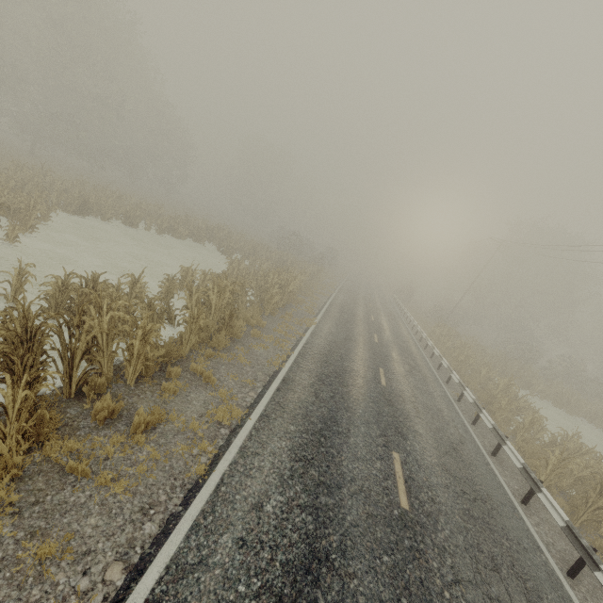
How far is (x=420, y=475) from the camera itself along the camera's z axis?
291 inches

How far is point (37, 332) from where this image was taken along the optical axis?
4.92m

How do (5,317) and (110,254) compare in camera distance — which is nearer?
(5,317)

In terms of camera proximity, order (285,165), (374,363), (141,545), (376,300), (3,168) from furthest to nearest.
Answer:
(285,165) > (376,300) > (3,168) > (374,363) > (141,545)

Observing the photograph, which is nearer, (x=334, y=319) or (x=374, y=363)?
(x=374, y=363)

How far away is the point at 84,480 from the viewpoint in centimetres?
446

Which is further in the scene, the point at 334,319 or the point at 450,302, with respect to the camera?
the point at 450,302

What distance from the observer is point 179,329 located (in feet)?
37.4

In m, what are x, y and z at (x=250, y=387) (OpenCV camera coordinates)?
(-1.44, 2.41, 8.43)

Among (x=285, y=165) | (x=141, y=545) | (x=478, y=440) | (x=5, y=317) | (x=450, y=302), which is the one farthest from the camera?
(x=285, y=165)

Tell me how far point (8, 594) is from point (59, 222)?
19550 mm

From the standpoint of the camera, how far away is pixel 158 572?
3.67m

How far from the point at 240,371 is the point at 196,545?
511 cm

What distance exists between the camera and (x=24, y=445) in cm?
416

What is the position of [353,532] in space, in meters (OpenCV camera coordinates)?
(0.89, 3.95, 5.14)

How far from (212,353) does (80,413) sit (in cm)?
382

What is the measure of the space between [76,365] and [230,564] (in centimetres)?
432

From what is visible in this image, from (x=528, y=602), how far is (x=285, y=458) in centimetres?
488

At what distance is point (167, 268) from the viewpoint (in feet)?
59.5

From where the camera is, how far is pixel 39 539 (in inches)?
143

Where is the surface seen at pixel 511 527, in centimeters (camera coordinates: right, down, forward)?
(492, 529, 707)
